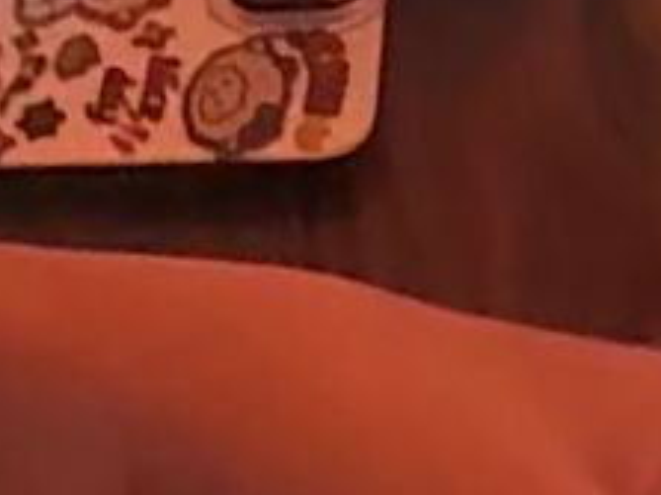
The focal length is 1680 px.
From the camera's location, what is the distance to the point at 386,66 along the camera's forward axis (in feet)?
1.062

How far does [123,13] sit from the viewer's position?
13.48 inches

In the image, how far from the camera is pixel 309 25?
1.089ft

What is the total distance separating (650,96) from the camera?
319mm

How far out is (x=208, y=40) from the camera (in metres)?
0.335

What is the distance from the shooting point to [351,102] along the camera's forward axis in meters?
0.319

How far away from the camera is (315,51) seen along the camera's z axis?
0.327 metres

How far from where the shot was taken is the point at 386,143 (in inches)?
12.51

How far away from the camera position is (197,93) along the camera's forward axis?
32.7cm
